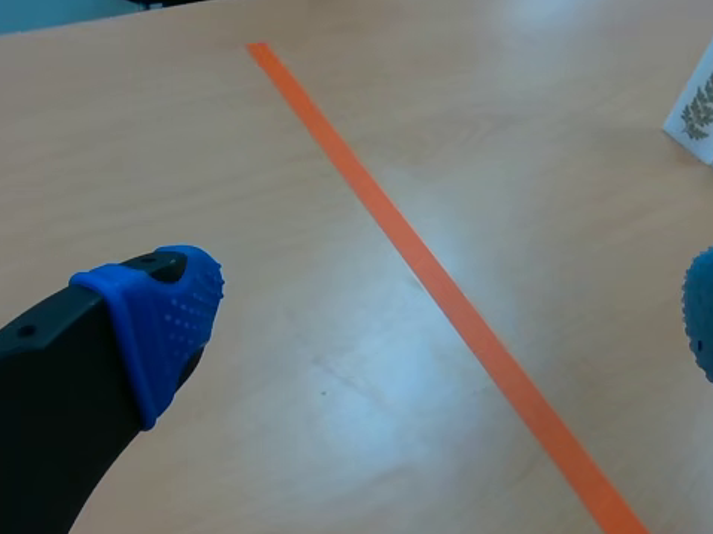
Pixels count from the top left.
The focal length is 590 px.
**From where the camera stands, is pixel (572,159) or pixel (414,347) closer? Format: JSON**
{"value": "pixel (414,347)"}

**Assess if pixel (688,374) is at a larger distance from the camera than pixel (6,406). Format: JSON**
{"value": true}

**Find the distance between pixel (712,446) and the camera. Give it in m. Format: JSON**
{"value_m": 0.319}

